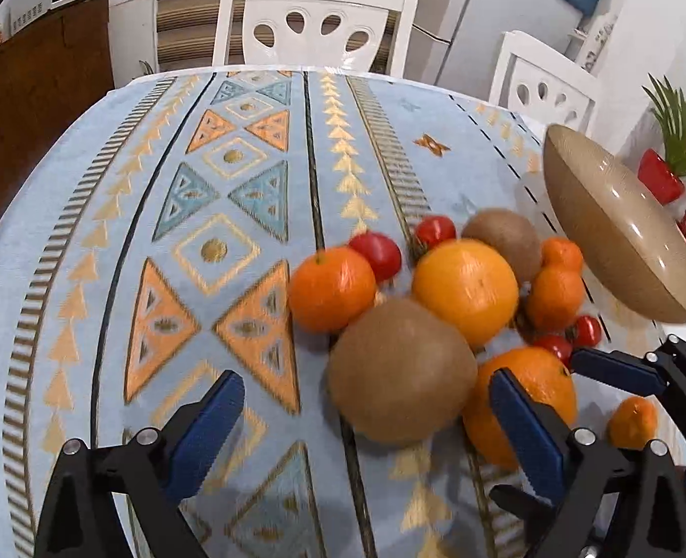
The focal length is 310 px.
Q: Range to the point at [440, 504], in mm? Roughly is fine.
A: 112 mm
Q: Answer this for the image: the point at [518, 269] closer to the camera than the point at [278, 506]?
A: no
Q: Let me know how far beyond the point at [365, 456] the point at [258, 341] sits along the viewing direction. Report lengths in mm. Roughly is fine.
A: 25 mm
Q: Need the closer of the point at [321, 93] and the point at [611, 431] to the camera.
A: the point at [611, 431]
